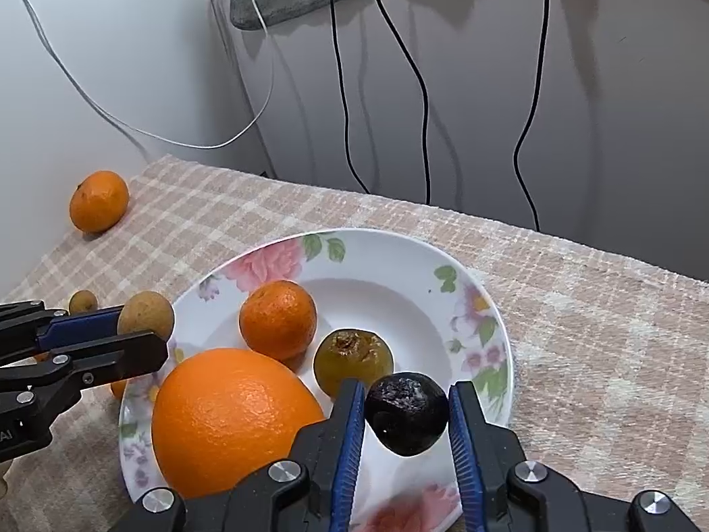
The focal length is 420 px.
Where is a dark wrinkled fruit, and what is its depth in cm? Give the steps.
Location: (406, 414)
Opposite edges: (384, 376), (432, 445)
Apparent size = √((432 - 384)² + (445 - 376)²) = 84 px
Real size ≈ 2.4 cm
Distance from the camera = focal length · real size / apparent size = 420 · 2.4 / 84 = 12.0 cm
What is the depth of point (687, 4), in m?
0.207
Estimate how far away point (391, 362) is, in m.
0.174
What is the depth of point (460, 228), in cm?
26.0
